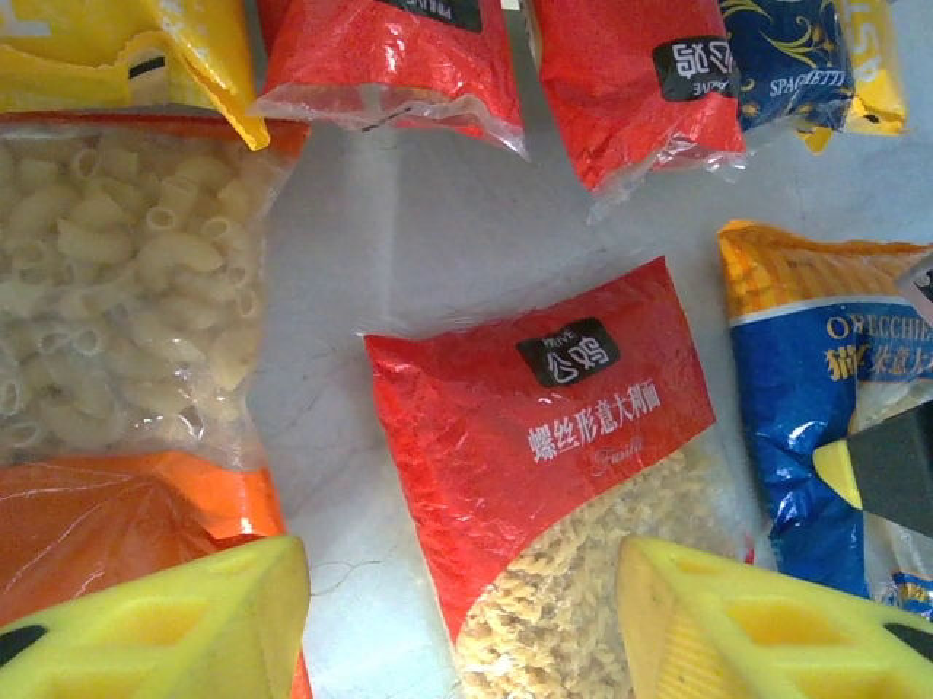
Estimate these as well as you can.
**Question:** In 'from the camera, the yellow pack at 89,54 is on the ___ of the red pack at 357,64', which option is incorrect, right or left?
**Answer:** right

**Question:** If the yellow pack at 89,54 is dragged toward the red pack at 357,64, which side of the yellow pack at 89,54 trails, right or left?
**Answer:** left

